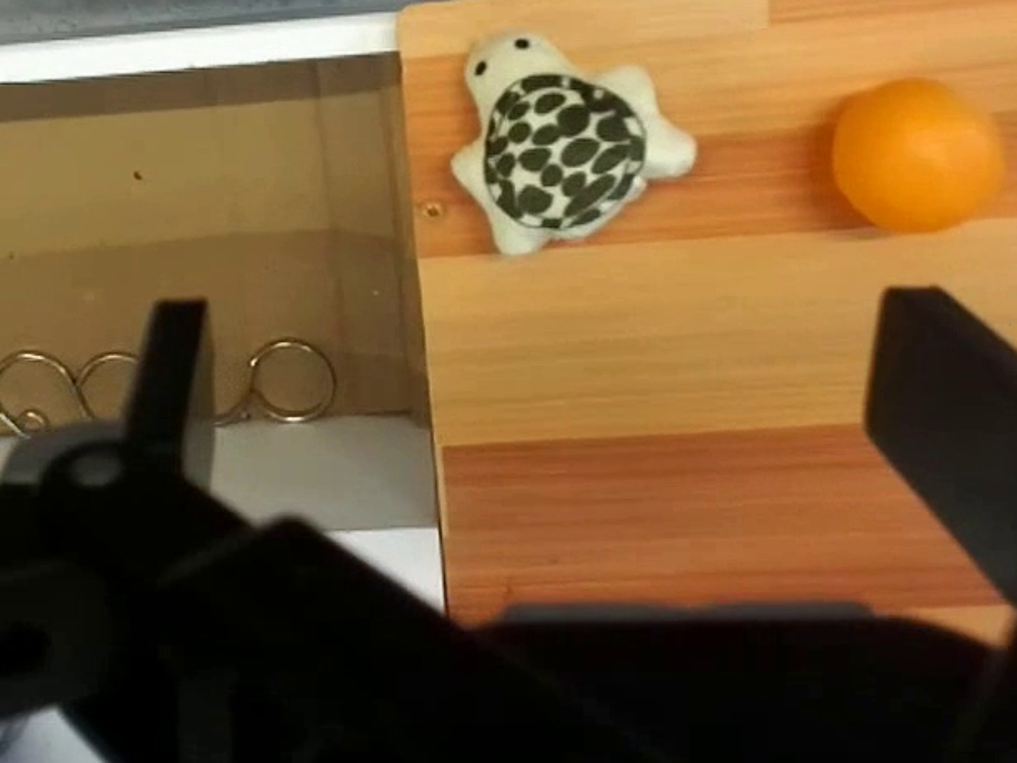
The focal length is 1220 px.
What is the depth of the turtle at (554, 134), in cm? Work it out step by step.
True span ~ 6.4 cm
Edge pixels: (491, 38), (611, 220)
Apparent span = sqrt((611 - 491)**2 + (220 - 38)**2) = 218 px
Depth = focal length * true span / apparent span = 1220 * 6.4 / 218 = 35.8 cm
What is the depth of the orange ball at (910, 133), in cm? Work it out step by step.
True span ~ 4.3 cm
Edge pixels: (900, 78), (928, 232)
Apparent span = sqrt((928 - 900)**2 + (232 - 78)**2) = 157 px
Depth = focal length * true span / apparent span = 1220 * 4.3 / 157 = 33.4 cm
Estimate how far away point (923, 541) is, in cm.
38.1
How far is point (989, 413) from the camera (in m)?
0.133
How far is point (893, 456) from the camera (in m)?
0.156
